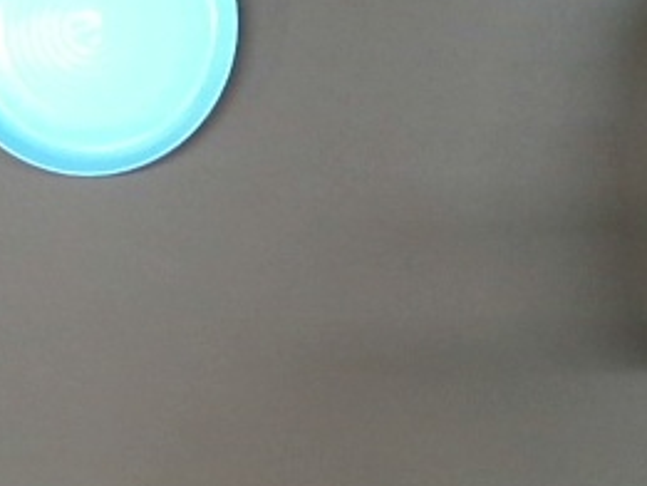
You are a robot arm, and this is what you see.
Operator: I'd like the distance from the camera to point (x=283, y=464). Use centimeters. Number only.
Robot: 65.3
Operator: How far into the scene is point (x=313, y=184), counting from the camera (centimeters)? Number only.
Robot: 62.8
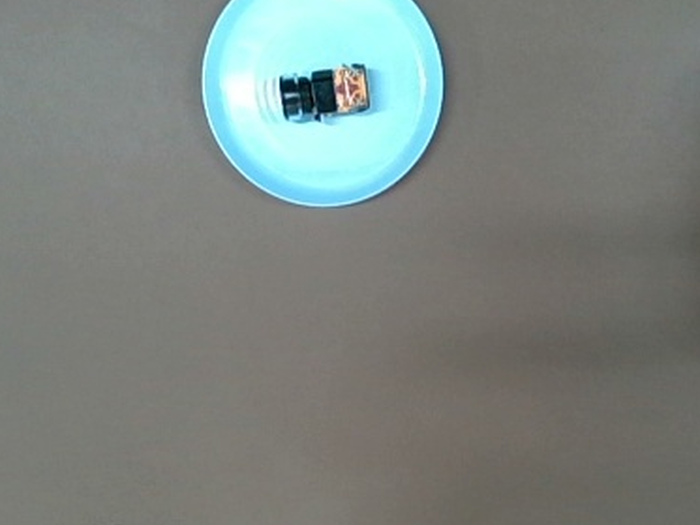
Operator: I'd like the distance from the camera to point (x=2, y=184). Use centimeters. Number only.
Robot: 61.4
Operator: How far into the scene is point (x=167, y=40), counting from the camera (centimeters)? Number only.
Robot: 58.9
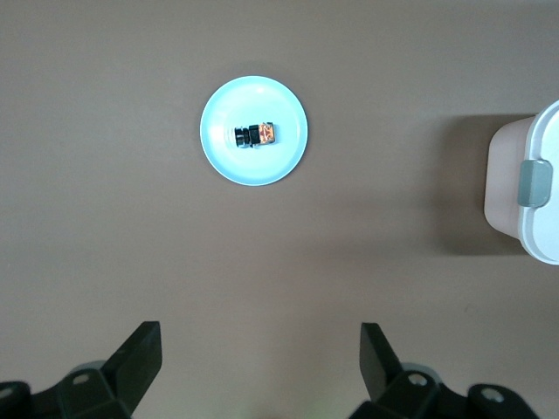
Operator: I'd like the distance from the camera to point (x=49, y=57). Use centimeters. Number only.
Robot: 58.4
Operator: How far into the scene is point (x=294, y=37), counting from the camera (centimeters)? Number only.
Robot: 57.9
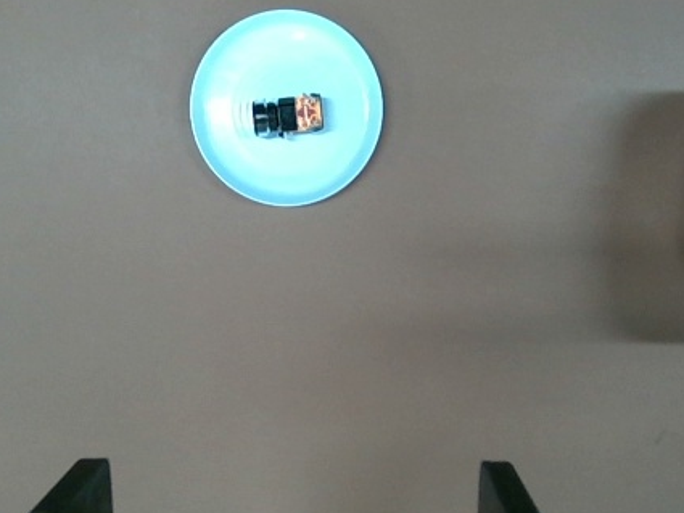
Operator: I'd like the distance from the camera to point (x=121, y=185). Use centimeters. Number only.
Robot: 63.1
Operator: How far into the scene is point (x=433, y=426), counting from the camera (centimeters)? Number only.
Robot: 67.2
